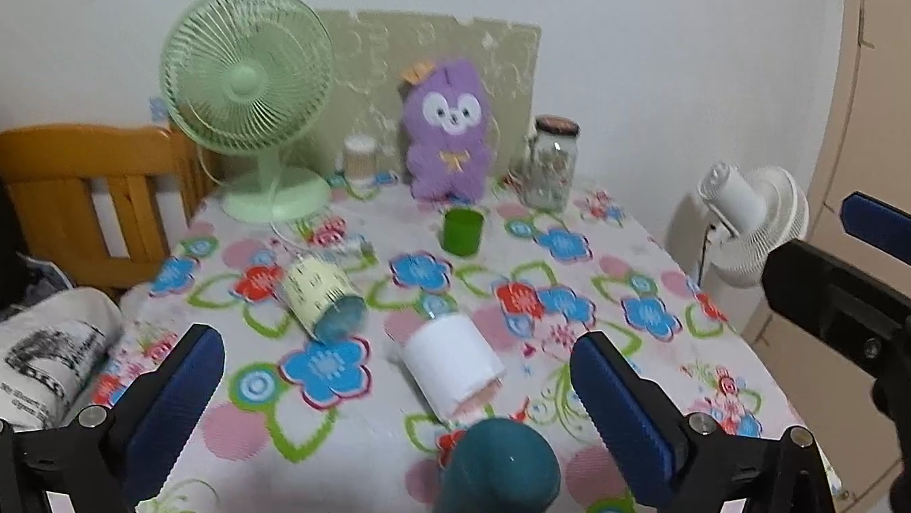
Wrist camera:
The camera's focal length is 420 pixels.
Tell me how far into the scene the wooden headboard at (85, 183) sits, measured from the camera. 26.4 in.
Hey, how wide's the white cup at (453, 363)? 2.6 in.
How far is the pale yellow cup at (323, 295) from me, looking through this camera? 14.2 in.
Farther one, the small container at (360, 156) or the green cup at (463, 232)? The small container.
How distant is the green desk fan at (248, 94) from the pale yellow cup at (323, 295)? 9.9 in.
